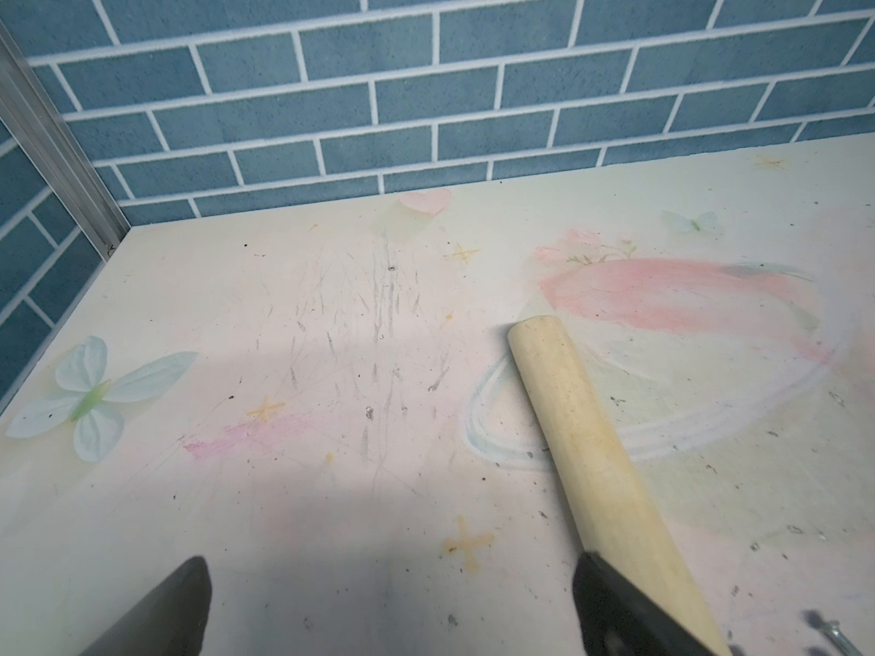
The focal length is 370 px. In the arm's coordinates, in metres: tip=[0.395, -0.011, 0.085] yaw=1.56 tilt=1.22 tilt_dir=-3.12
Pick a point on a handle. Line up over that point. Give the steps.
Handle: at (619, 522)
Going straight down, the gripper lands at: (404, 620)
Error right in the image ~ 0.091 m
Error up in the image ~ 0.027 m
Image right, in the arm's axes = (cos(yaw), sin(yaw)) = (cos(1.56), sin(1.56)) = (0.011, 1.000)
Image up, in the arm's axes = (-sin(yaw), cos(yaw)) = (-1.000, 0.011)
Move = error right * image right + error up * image up = 0.091 * (0.011, 1.000) + 0.027 * (-1.000, 0.011) = (-0.026, 0.091) m
New position = tip + move = (0.395, -0.011) + (-0.026, 0.091) = (0.369, 0.080) m
Length of the move = sqrt((-0.026)**2 + 0.091**2) = 0.095 m
Lined up to begin with (within 0.02 m)? 0.095 >= 0.02, so no
